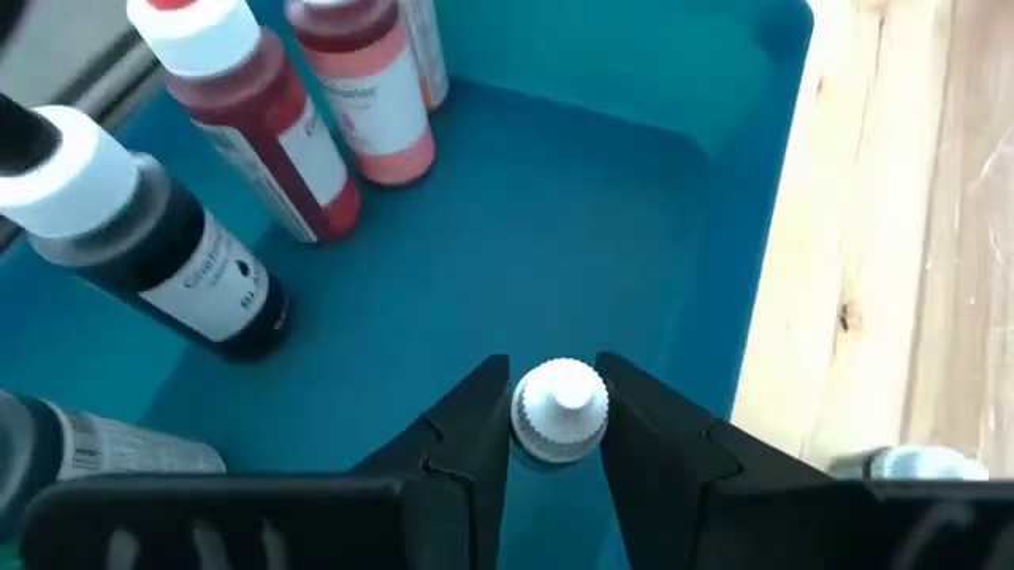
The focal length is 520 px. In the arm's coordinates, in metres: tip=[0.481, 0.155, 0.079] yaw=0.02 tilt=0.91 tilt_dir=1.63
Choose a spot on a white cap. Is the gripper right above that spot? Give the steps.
White cap: pixel (558, 402)
Going straight down, the gripper lands at: (558, 379)
Offset right in the picture ≈ -0.001 m
Offset up in the picture ≈ -0.014 m
Picture right, in the arm's axes = (cos(yaw), sin(yaw)) = (cos(0.02), sin(0.02)) = (1.000, 0.020)
Picture up, in the arm's axes = (-sin(yaw), cos(yaw)) = (-0.020, 1.000)
Move = offset right × picture right + offset up × picture up = -0.001 × (1.000, 0.020) + (-0.014) × (-0.020, 1.000) = (-0.001, -0.014) m
Goal = tip + move = (0.481, 0.155) + (-0.001, -0.014) = (0.480, 0.141) m
Length of the move = √((-0.001)² + (-0.014)²) = 0.014 m
Lined up (within 0.02 m)? 0.014 < 0.02, so yes
